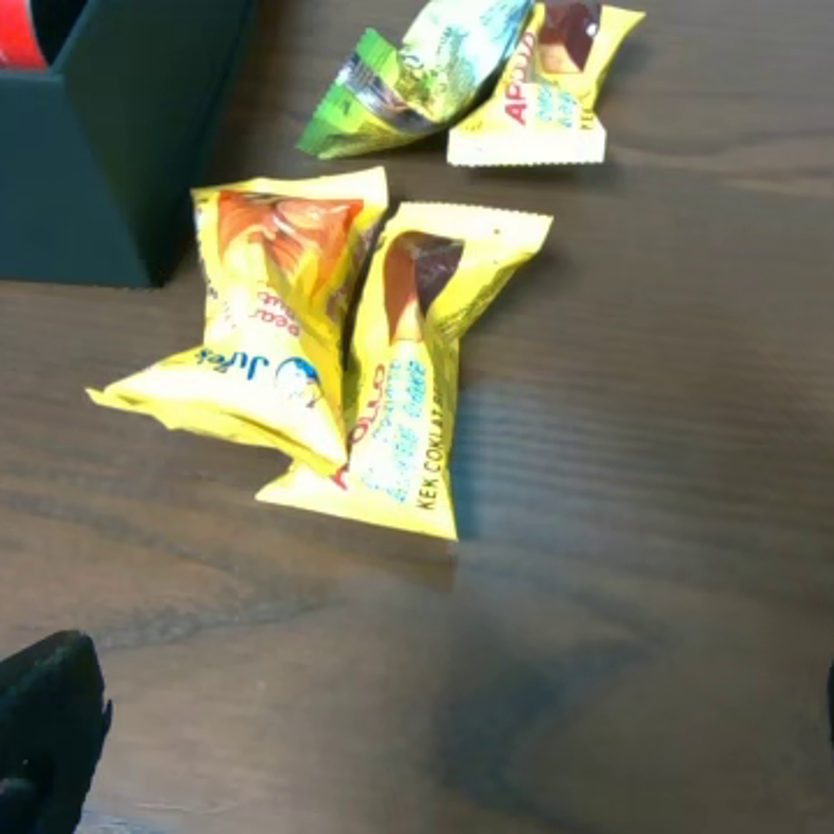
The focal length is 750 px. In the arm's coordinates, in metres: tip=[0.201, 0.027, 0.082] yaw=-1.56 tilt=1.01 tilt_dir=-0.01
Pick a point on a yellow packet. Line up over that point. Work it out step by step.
Yellow packet: at (452, 246)
Where the gripper would land: (443, 788)
Offset right in the picture ≈ 0.001 m
Offset up in the picture ≈ 0.140 m
Picture right, in the arm's axes = (cos(yaw), sin(yaw)) = (cos(-1.56), sin(-1.56)) = (0.011, -1.000)
Picture up, in the arm's axes = (-sin(yaw), cos(yaw)) = (1.000, 0.011)
Move = offset right × picture right + offset up × picture up = 0.001 × (0.011, -1.000) + 0.140 × (1.000, 0.011) = (0.140, 0.001) m
Target = tip + move = (0.201, 0.027) + (0.140, 0.001) = (0.341, 0.028) m
Distance to move = √(0.140² + 0.001²) = 0.140 m
Lined up before the move (within 0.02 m)? 0.140 ≥ 0.02, so no
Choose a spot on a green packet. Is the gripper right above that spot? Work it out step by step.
Green packet: at (401, 91)
Where the gripper would land: (443, 788)
Offset right in the picture ≈ -0.018 m
Offset up in the picture ≈ 0.211 m
Picture right, in the arm's axes = (cos(yaw), sin(yaw)) = (cos(-1.56), sin(-1.56)) = (0.011, -1.000)
Picture up, in the arm's axes = (-sin(yaw), cos(yaw)) = (1.000, 0.011)
Move = offset right × picture right + offset up × picture up = -0.018 × (0.011, -1.000) + 0.211 × (1.000, 0.011) = (0.211, 0.020) m
Target = tip + move = (0.201, 0.027) + (0.211, 0.020) = (0.412, 0.047) m
Distance to move = √(0.211² + 0.020²) = 0.212 m
Lined up (within 0.02 m)? 0.212 ≥ 0.02, so no
